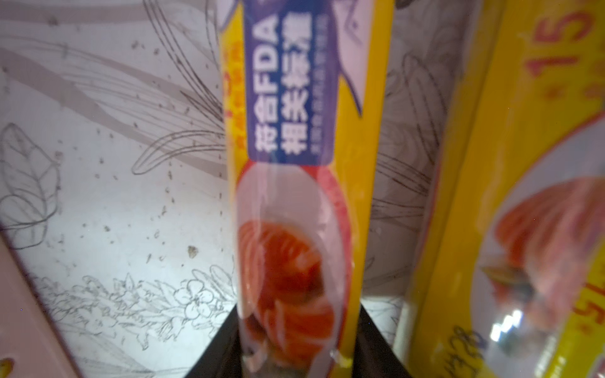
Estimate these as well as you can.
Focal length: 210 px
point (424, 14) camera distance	7.3 cm.
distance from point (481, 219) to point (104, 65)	13.9 cm.
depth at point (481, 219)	5.5 cm.
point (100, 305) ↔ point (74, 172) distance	6.9 cm.
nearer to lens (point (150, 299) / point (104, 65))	Point (104, 65).
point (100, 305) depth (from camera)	11.6 cm.
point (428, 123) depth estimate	8.1 cm.
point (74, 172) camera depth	9.7 cm.
